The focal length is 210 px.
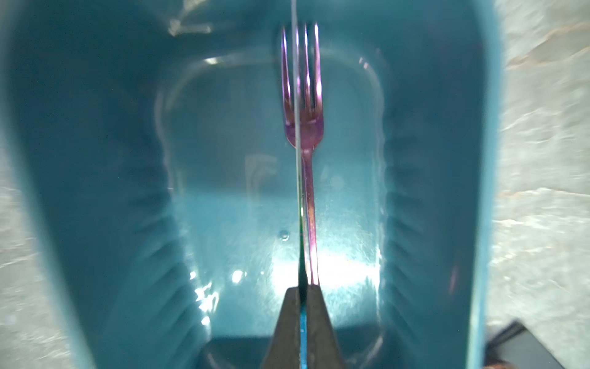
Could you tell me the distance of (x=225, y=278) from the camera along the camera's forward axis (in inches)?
5.73

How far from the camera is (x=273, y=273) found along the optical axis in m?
0.146

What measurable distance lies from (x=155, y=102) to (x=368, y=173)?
133mm

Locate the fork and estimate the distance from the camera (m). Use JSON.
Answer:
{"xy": [308, 128], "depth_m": 0.126}

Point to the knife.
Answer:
(301, 268)

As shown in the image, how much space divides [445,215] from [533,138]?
0.112 m

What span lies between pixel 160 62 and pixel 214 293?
0.140 meters

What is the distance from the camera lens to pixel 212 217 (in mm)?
137

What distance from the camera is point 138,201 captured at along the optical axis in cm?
11.1

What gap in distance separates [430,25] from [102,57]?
13.4 centimetres

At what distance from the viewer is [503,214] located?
147 millimetres

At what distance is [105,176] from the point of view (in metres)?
0.095

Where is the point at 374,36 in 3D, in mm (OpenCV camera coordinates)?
(38, -69, 105)

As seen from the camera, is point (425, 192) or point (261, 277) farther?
point (261, 277)

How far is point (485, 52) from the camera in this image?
6.6 centimetres

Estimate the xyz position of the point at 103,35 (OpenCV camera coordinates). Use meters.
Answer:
(-0.080, -0.055, 0.084)

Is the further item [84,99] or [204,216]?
[204,216]

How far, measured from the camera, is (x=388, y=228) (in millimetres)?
135

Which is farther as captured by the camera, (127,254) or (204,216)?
(204,216)
